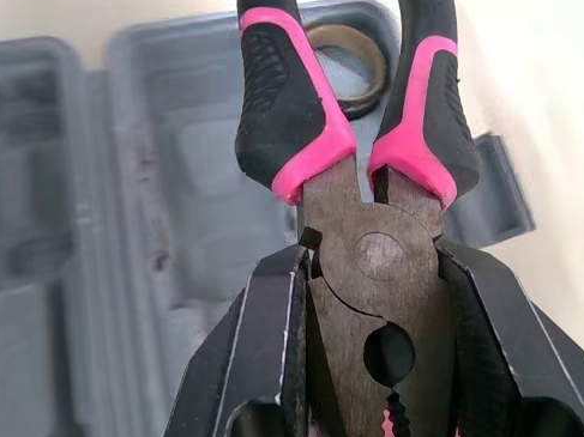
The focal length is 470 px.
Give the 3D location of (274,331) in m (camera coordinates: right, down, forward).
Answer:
(-0.002, 0.016, 0.066)

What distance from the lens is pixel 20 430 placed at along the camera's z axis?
137mm

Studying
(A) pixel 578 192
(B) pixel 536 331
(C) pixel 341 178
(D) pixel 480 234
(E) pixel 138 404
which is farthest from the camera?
(A) pixel 578 192

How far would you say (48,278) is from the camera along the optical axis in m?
0.16

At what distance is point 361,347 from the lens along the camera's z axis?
7.6cm

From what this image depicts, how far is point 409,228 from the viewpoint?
8.4 cm

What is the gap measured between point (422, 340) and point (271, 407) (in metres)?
0.03

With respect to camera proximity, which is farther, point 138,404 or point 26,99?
point 26,99

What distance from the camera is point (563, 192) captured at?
7.62 inches

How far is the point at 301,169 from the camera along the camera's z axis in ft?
0.28

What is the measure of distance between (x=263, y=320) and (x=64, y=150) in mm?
134

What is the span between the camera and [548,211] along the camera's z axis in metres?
0.19

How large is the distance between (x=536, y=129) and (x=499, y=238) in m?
0.07

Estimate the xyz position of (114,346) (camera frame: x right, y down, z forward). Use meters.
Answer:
(-0.053, 0.038, 0.142)

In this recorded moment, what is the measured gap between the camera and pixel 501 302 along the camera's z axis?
0.07m

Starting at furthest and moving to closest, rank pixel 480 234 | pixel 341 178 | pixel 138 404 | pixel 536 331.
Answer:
1. pixel 480 234
2. pixel 138 404
3. pixel 341 178
4. pixel 536 331

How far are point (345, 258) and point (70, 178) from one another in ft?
0.39

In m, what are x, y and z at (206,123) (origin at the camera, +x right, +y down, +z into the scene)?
(-0.032, -0.035, 0.180)

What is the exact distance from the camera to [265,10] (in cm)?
9.9

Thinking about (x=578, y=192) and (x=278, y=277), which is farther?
(x=578, y=192)

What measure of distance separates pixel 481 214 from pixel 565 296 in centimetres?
5.2

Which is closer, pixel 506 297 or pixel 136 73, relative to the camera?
pixel 506 297

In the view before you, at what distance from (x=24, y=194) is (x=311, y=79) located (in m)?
0.12
